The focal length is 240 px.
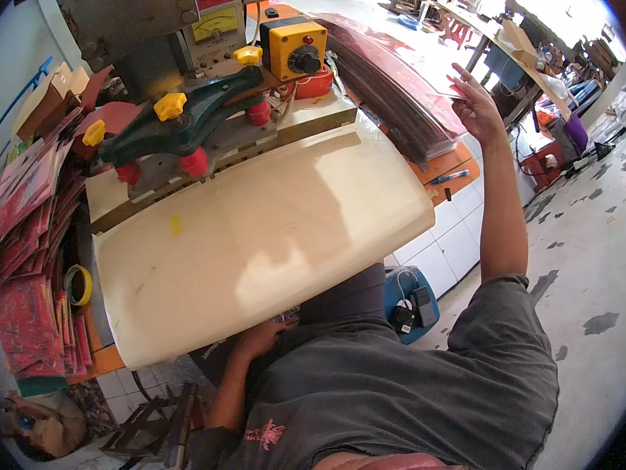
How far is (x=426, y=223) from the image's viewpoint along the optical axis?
1.451 feet

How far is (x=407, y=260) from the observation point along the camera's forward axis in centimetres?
128.3

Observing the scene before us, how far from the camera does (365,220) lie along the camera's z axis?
1.355ft

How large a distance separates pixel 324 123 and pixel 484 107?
0.312m

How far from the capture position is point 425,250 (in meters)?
1.311

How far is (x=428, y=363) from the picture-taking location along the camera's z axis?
237 millimetres

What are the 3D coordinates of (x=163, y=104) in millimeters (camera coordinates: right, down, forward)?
(-151, -132, 183)

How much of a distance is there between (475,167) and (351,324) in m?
0.500

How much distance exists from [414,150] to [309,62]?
1.063ft

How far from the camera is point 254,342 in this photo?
1.594 feet

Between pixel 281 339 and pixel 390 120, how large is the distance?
553mm

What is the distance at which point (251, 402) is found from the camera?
0.367 metres

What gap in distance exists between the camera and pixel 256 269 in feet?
1.230

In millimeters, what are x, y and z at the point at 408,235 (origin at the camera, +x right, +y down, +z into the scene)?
(182, 1, 433)

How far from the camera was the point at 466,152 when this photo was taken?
0.511 m

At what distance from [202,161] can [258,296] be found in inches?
8.63

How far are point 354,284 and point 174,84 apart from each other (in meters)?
0.537

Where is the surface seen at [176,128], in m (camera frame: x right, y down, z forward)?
(-0.160, -0.125, 0.229)

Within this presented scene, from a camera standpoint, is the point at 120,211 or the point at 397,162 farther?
the point at 397,162

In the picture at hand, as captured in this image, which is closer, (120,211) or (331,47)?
(120,211)
